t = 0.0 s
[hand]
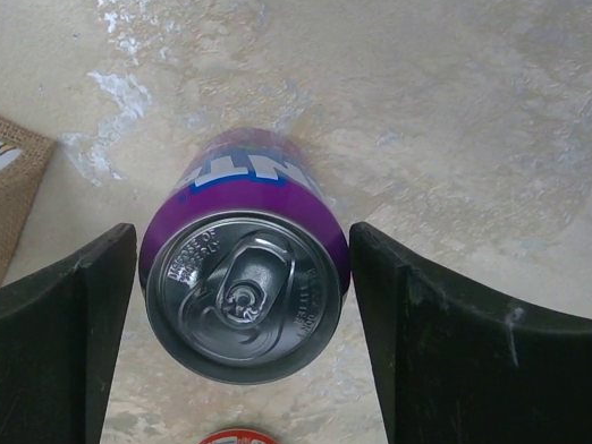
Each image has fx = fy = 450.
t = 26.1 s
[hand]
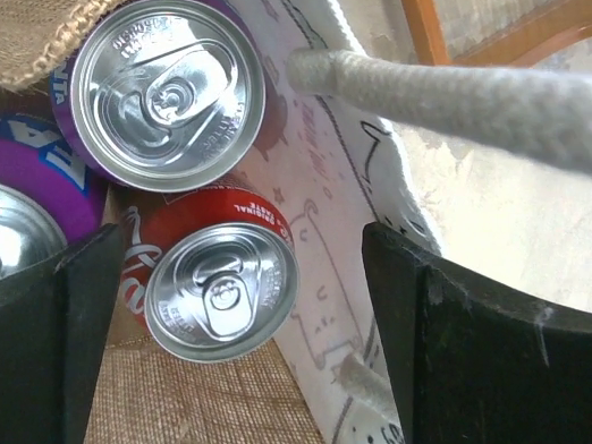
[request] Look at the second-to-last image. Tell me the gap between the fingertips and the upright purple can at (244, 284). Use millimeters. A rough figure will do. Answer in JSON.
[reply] {"value_mm": 30}
